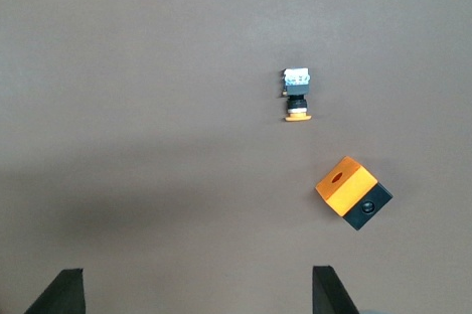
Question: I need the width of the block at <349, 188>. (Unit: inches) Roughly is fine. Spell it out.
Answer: four inches

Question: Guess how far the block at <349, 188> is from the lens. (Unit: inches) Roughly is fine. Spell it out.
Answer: twenty-one inches

